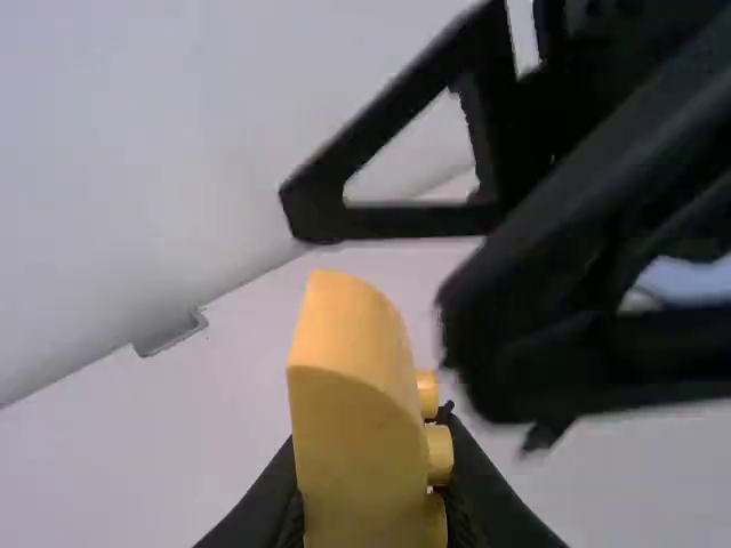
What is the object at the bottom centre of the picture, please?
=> It is a yellow-orange toy building brick with studs on its side.
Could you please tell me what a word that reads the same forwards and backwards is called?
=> It is called a palindrome.
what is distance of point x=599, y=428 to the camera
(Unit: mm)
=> approx. 329 mm
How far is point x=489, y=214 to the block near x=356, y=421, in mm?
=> approx. 90 mm
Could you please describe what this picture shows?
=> A yellow-orange block with a curved top and small round studs on its side is held in front of a plain pale background, with blurry black framework at the upper right.
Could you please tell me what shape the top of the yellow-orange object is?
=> Curved and rounded
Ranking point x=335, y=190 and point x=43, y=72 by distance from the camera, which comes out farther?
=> point x=43, y=72
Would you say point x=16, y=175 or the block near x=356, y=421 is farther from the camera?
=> point x=16, y=175
